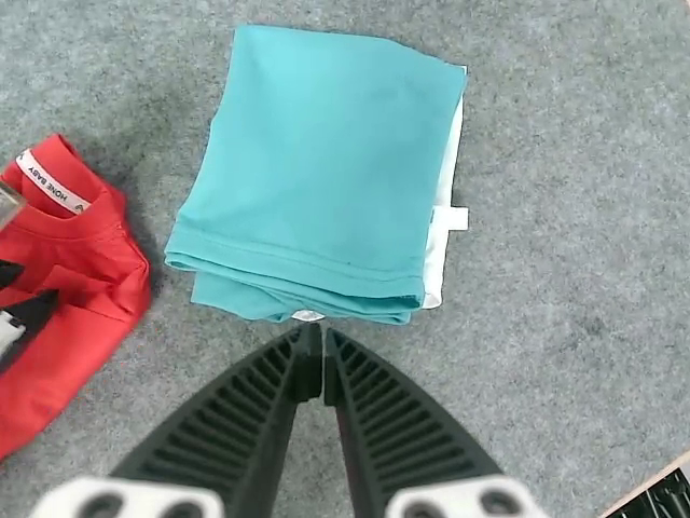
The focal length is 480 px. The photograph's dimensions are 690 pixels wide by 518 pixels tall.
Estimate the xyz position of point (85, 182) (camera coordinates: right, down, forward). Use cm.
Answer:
(-15.6, -4.4, 28.1)

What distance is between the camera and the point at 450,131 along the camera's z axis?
293mm

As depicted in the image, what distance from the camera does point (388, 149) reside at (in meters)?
0.285

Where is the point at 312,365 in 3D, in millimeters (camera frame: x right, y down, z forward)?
(-11, 27, 122)

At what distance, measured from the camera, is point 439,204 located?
28.9 centimetres

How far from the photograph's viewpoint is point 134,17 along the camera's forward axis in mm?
319

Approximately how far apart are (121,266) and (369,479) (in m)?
0.244

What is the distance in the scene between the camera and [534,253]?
33.0cm

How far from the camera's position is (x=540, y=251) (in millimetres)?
330

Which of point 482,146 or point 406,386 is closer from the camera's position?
point 406,386

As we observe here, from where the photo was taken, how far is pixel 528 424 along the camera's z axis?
31.5 cm

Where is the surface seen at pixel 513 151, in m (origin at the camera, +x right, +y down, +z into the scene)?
(0.109, -0.074, 0.336)

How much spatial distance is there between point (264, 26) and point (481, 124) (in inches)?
6.12

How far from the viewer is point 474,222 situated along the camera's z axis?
12.91 inches

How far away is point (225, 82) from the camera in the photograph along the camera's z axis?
0.952 feet

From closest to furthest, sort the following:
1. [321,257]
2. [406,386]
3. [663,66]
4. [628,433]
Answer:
[406,386] < [321,257] < [628,433] < [663,66]

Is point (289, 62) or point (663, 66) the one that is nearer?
point (289, 62)

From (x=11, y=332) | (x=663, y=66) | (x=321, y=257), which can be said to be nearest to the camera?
(x=11, y=332)

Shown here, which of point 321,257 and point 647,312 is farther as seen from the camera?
point 647,312

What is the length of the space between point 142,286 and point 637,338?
12.56 inches

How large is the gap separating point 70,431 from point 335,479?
160 mm

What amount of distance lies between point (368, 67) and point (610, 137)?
18.4 cm
